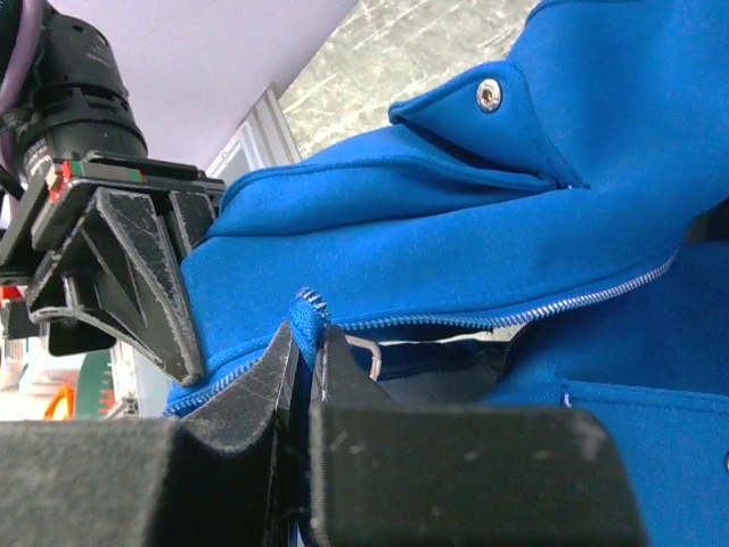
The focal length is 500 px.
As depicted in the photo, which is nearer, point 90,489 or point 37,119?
point 90,489

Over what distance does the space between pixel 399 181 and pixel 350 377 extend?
12.0 cm

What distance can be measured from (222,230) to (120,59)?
554 millimetres

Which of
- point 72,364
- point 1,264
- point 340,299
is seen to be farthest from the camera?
point 72,364

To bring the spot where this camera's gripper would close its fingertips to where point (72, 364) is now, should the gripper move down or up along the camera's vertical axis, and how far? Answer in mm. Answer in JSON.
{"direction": "down", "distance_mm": 418}

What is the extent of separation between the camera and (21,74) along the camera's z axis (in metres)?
0.21

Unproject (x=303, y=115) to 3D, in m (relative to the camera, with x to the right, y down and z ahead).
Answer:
(-0.085, -0.218, 0.679)

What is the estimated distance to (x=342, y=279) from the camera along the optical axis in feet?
0.59

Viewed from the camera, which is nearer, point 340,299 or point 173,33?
point 340,299

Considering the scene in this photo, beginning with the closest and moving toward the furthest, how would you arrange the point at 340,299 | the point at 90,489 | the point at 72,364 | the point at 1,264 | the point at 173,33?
the point at 90,489
the point at 340,299
the point at 1,264
the point at 173,33
the point at 72,364

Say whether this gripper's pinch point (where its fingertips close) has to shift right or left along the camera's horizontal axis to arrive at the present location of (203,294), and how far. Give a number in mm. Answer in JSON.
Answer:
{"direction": "left", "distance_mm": 47}

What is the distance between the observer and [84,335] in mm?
281

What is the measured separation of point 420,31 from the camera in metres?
0.56

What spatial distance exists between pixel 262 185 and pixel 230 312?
2.23 inches

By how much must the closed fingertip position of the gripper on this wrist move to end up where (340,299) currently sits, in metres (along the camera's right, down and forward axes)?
(0.006, -0.009, 0.028)

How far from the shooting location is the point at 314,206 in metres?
0.20

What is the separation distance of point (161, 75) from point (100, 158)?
0.55 metres

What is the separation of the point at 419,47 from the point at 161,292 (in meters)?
0.48

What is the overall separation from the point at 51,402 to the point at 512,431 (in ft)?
9.56

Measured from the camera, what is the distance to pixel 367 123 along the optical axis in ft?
1.95

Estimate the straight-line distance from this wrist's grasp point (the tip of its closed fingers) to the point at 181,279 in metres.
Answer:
0.07

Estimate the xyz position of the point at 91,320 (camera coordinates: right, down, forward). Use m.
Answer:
(-0.119, 0.021, 0.207)

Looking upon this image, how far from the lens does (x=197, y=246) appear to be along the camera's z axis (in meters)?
0.20

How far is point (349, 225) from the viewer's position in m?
0.20

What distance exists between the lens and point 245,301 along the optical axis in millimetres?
184

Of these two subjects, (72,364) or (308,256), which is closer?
(308,256)

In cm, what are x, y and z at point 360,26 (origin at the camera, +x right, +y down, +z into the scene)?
(-0.6, -31.9, 63.5)
